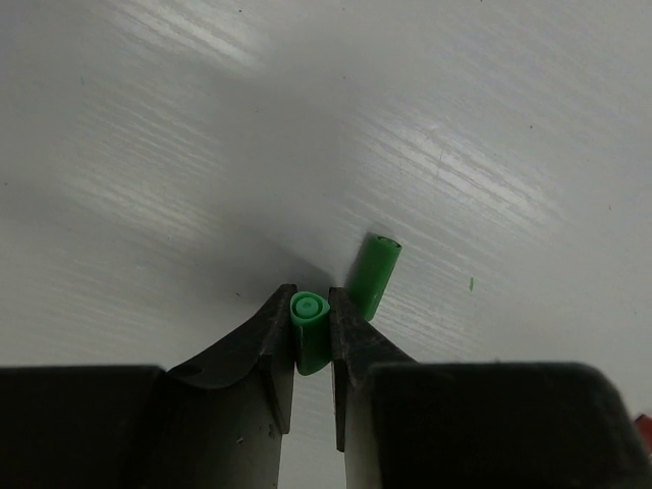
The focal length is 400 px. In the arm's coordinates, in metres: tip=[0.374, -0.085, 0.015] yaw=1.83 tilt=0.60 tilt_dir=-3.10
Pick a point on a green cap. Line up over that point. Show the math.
Green cap: at (309, 324)
Going straight down, the gripper lands at: (313, 293)
Offset right in the picture ~ -0.004 m
Offset up in the picture ~ 0.003 m
Picture right, in the arm's axes = (cos(yaw), sin(yaw)) = (cos(1.83), sin(1.83)) = (-0.256, 0.967)
Picture up, in the arm's axes = (-sin(yaw), cos(yaw)) = (-0.967, -0.256)
Move = offset right * picture right + offset up * picture up = -0.004 * (-0.256, 0.967) + 0.003 * (-0.967, -0.256) = (-0.002, -0.005) m
Goal = tip + move = (0.374, -0.085) + (-0.002, -0.005) = (0.372, -0.090) m
Length of the move = sqrt((-0.002)**2 + (-0.005)**2) = 0.005 m
Lined up before moving (within 0.02 m)? 0.005 < 0.02, so yes
